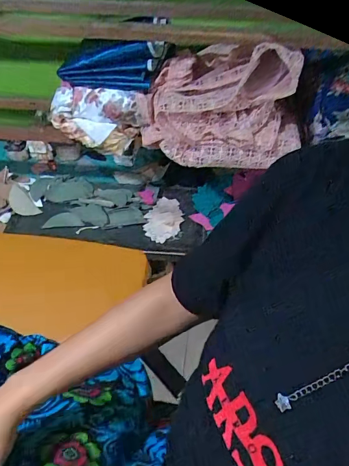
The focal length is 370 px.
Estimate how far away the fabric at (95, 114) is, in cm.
81.7
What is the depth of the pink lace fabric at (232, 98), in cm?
74.8
